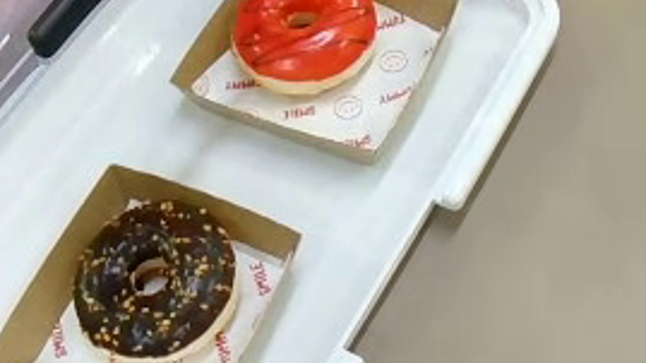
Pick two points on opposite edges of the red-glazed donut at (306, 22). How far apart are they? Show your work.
Physical span ~ 8.8 cm
Opposite edges: (234, 31), (375, 31)
Apparent span = 375 - 234 = 141 px
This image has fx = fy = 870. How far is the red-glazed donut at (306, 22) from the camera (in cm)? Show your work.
Depth = focal length * physical span / apparent span = 870 * 8.8 / 141 = 54.3 cm
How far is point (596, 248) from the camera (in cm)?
47.1
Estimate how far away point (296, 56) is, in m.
0.523
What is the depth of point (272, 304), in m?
0.461
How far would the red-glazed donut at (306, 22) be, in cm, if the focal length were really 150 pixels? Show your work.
Depth = focal length * physical span / apparent span = 150 * 8.8 / 141 = 9.4 cm
